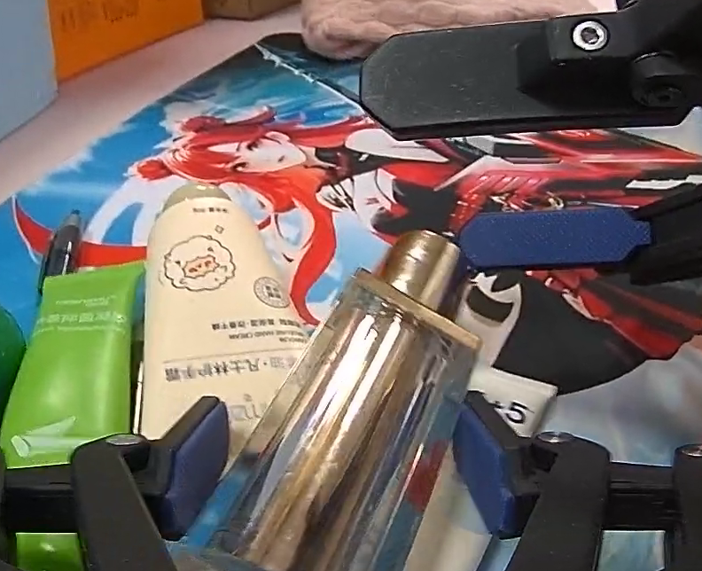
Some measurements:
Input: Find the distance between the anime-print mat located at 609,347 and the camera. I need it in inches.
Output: 8.3 inches
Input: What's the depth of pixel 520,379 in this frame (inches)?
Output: 7.8 inches
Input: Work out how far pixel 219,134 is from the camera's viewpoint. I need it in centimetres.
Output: 35.3 centimetres
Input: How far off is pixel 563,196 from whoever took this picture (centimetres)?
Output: 29.4 centimetres
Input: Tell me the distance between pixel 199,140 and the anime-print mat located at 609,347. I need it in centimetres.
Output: 23.6 centimetres
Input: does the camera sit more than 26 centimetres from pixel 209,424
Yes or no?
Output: No
